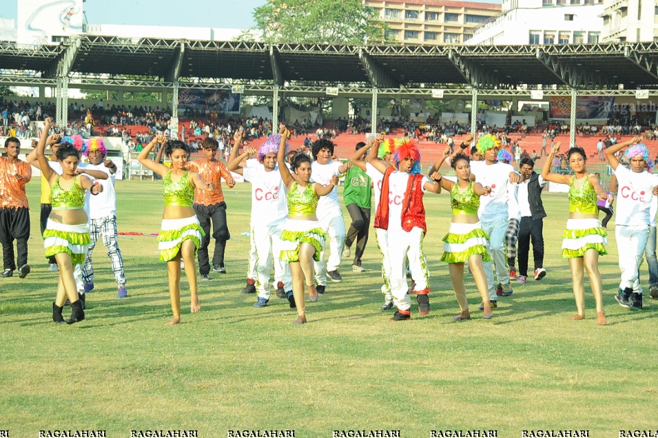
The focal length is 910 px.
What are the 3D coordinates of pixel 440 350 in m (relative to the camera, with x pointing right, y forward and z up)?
(1.05, 8.61, -1.24)

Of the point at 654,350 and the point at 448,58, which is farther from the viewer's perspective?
the point at 448,58

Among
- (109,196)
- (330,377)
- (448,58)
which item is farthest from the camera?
(448,58)

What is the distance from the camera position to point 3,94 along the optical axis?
71.3m

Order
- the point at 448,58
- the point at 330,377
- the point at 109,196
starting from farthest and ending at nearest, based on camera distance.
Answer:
the point at 448,58 > the point at 109,196 > the point at 330,377

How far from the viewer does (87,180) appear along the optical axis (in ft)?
32.0

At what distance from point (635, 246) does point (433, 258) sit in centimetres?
563

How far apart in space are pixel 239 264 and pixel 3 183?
400cm

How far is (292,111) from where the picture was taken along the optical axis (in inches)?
2849

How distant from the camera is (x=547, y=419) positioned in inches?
251

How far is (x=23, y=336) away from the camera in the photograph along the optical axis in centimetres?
900

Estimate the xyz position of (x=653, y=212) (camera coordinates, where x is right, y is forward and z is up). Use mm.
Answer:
(4205, 11766, 85)

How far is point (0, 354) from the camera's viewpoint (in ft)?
26.7

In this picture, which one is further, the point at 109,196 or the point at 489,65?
the point at 489,65

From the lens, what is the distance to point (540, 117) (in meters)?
68.0

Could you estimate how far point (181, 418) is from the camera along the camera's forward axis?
247 inches

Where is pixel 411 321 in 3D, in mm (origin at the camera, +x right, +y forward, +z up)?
(925, 10220, -1149)

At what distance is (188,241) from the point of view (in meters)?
9.92

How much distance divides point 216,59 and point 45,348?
55.0 meters

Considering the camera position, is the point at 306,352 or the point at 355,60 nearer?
the point at 306,352

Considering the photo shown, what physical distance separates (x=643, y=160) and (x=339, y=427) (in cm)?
702

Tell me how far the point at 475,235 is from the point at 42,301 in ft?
17.3

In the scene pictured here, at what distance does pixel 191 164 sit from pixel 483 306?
3.78 m
